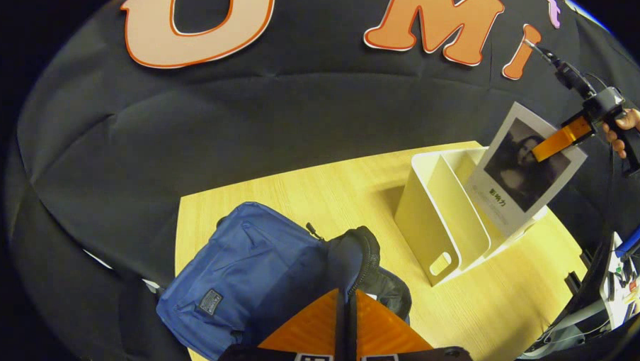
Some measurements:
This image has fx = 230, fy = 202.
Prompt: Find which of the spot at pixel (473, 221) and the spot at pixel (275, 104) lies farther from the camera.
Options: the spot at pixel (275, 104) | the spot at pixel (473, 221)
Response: the spot at pixel (275, 104)

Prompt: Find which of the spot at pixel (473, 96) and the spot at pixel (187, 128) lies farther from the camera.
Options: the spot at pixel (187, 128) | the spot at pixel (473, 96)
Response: the spot at pixel (473, 96)

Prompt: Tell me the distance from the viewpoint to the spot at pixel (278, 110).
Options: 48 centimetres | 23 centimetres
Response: 48 centimetres

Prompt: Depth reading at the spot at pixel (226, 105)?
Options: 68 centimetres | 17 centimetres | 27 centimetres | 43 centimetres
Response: 43 centimetres

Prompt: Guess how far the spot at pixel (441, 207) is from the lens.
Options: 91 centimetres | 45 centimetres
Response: 45 centimetres

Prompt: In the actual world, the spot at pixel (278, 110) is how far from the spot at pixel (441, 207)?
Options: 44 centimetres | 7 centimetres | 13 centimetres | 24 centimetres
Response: 44 centimetres

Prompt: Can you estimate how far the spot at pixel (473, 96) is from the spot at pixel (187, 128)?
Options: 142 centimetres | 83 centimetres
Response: 83 centimetres

